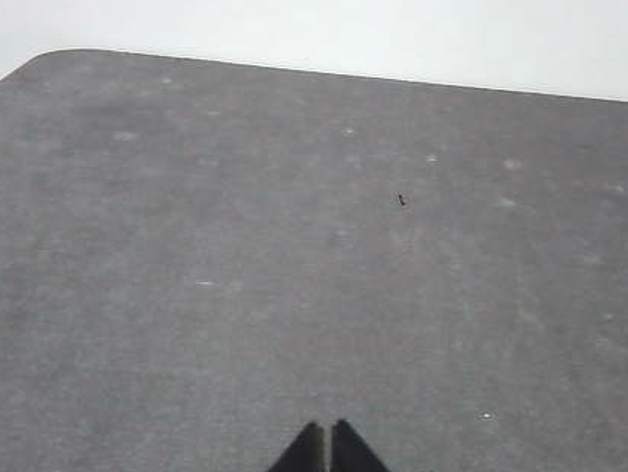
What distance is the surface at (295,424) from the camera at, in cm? 28.4 cm
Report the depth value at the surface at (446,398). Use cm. 30.5 cm
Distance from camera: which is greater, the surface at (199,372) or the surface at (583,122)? the surface at (583,122)
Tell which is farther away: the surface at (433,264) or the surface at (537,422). the surface at (433,264)
